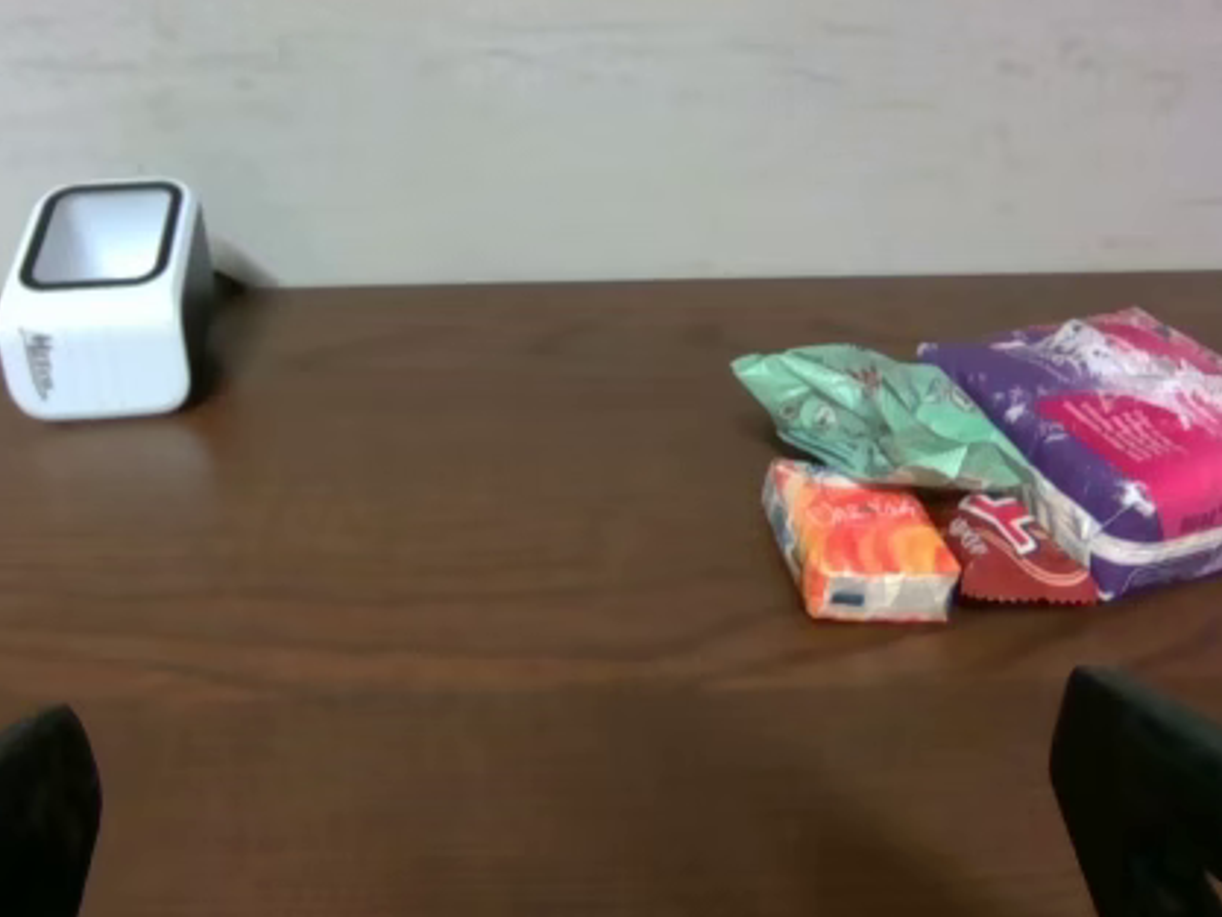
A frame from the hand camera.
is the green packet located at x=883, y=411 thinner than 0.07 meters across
yes
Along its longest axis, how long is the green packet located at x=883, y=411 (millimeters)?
~112 millimeters
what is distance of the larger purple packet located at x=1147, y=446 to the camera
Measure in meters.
~0.339 meters
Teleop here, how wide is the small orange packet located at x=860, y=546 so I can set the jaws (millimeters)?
~66 millimeters
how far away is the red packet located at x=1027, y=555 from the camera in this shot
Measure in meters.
~0.340 meters
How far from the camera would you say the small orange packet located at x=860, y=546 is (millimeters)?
~340 millimeters
